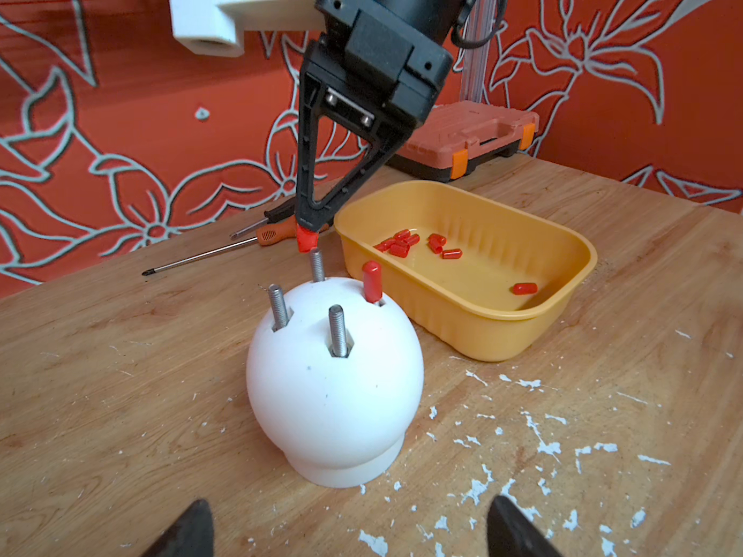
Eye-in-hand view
Which direction along each gripper axis, and how far, to get the fingertips on the screw protection sleeve at pixel (306,241)?
Answer: left 3 centimetres, then up 2 centimetres, then forward 16 centimetres
